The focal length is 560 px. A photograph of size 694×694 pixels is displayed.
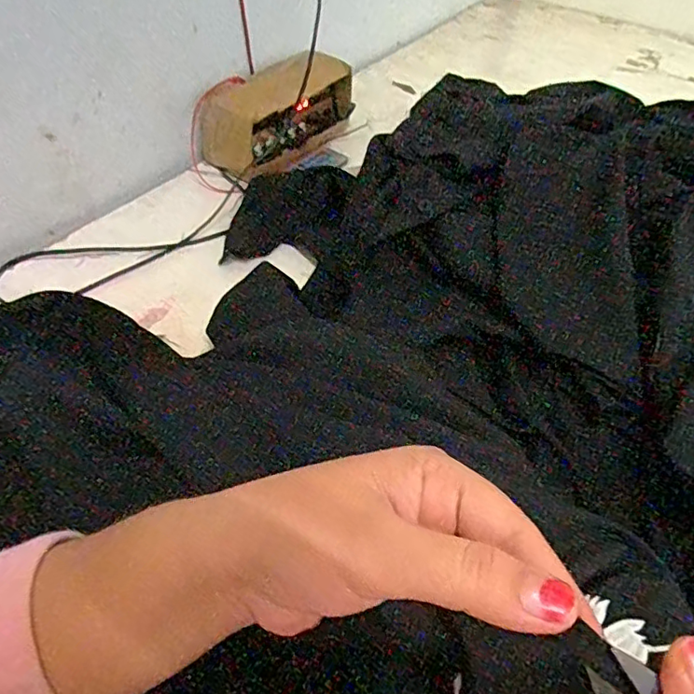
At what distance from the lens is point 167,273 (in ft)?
1.678

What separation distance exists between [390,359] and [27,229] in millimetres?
355

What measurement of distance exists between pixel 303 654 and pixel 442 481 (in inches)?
8.10

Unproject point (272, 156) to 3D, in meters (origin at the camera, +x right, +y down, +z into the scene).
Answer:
(-0.079, -0.204, 0.602)

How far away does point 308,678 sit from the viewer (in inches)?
12.84

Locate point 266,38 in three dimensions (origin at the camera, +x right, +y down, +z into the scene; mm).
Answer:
(-91, -348, 635)

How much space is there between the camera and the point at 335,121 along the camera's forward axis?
666 millimetres

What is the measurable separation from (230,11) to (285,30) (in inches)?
3.61

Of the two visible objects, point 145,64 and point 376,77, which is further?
point 376,77

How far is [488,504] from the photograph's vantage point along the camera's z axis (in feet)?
0.589

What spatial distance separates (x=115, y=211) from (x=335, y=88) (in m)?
0.284

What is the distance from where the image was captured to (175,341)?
0.459 metres

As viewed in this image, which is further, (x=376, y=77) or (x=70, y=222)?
(x=376, y=77)

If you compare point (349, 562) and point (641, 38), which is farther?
point (641, 38)

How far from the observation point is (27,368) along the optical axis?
0.421 m

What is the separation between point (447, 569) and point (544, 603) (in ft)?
0.093

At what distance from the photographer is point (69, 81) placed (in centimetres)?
47.7

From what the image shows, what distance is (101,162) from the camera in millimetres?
542

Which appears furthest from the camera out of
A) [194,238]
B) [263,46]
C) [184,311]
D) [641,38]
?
[641,38]

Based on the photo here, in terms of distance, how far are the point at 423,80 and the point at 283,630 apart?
77.9 centimetres

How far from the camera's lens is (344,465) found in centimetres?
19.3

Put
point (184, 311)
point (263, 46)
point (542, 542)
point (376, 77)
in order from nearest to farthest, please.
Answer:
1. point (542, 542)
2. point (184, 311)
3. point (263, 46)
4. point (376, 77)

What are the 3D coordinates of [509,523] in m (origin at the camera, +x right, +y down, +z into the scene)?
(0.051, 0.055, 0.176)
